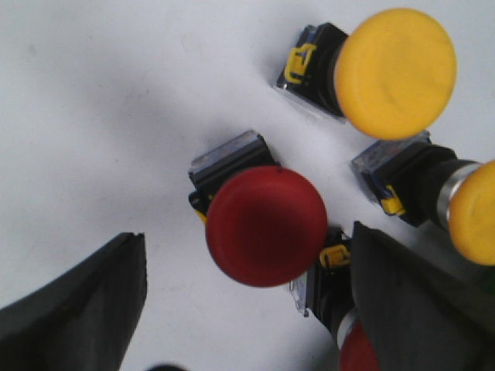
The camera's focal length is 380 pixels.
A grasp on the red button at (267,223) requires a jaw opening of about 38 millimeters.
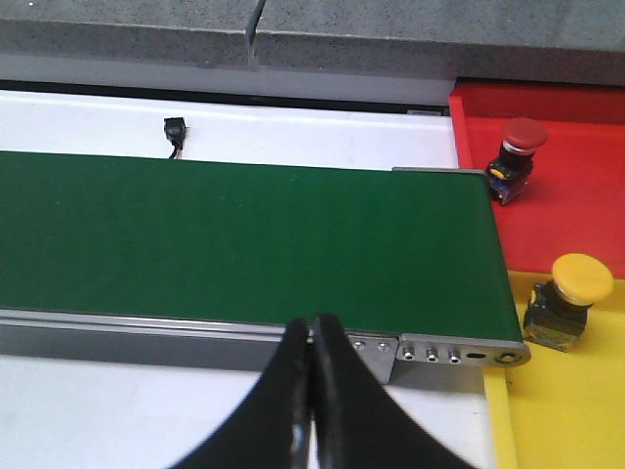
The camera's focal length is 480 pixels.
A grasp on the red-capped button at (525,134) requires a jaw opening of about 36 millimeters.
